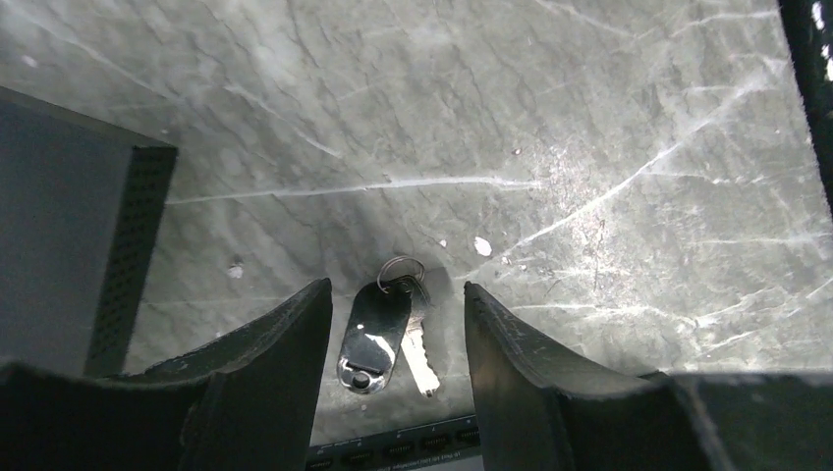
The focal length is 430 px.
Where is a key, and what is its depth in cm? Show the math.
Position in the image: (423, 375)
Edges: (409, 276), (425, 397)
Size in the image = sqrt((425 - 409)^2 + (397 - 276)^2) = 122 px
Real size ≈ 5.1 cm
Distance from the camera = focal length * real size / size in the image = 430 * 5.1 / 122 = 18.0 cm
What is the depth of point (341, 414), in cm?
17.4
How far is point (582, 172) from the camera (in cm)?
16.1
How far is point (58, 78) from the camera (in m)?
0.146
